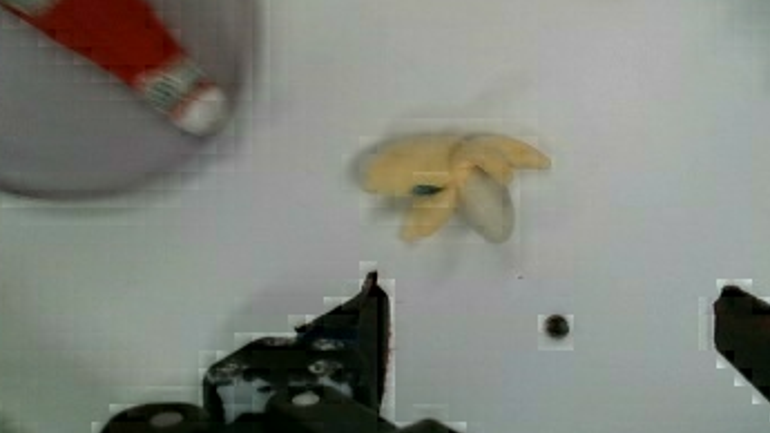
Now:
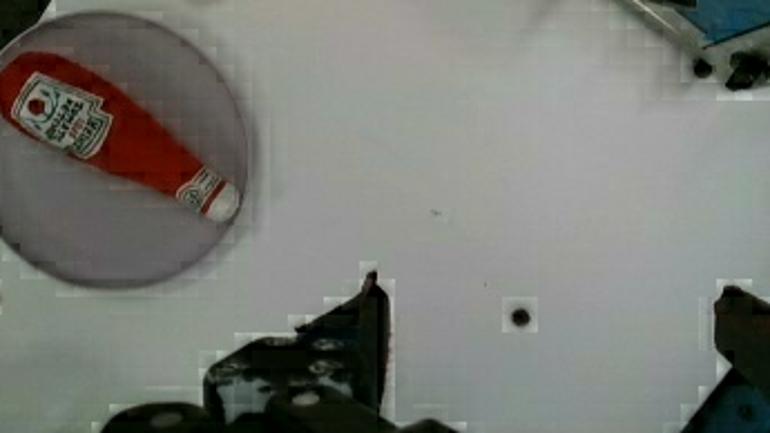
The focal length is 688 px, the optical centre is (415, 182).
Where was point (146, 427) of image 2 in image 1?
on the gripper
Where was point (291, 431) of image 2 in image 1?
on the gripper
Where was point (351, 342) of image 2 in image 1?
on the gripper
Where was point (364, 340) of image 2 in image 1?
on the gripper
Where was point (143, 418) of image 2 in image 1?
on the gripper
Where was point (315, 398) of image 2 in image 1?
on the gripper
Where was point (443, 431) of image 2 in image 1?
on the gripper
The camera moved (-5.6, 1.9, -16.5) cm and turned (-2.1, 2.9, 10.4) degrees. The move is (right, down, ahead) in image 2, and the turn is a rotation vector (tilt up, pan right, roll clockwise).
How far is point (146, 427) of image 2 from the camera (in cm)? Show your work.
In image 1: it moves with the camera, so can't triangulate
Estimated depth ~ 9.1 cm
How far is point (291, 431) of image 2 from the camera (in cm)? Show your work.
In image 1: it moves with the camera, so can't triangulate
Estimated depth ~ 9.3 cm
